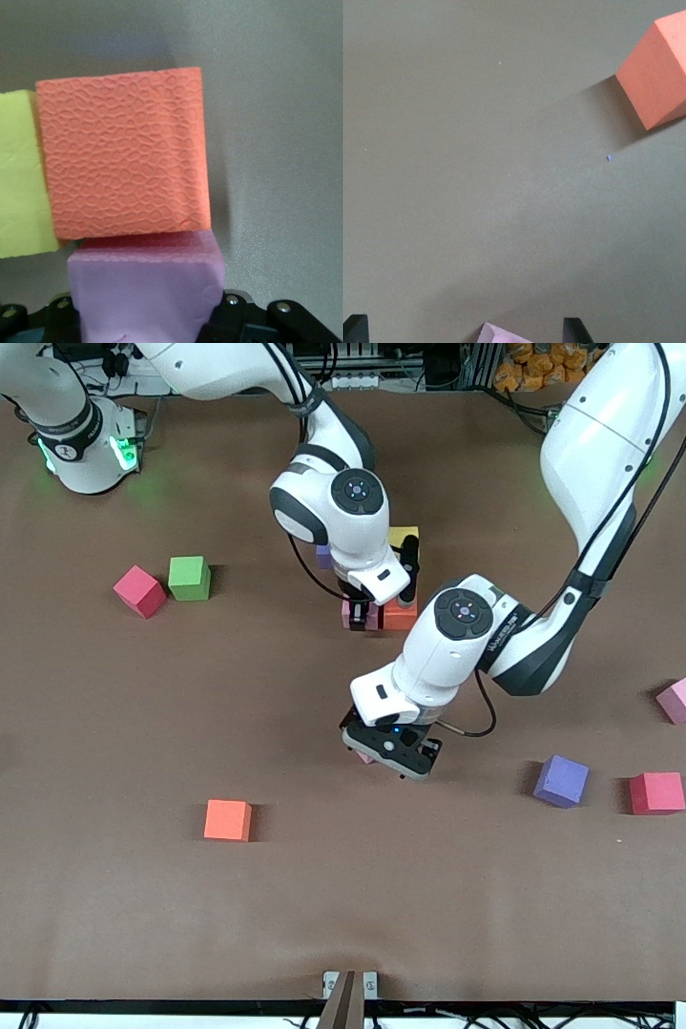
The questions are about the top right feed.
Report the distance the orange block seen at column 685, row 74 lies ahead of the fingertips along the gripper's heading.
8.1 cm.
Sideways, where's the orange block seen at column 685, row 74 compared to the fingertips?
Right 15.0 cm.
What's the image-vertical offset of the orange block seen at column 685, row 74 from the gripper's line in the wrist camera?
Up 15.1 cm.
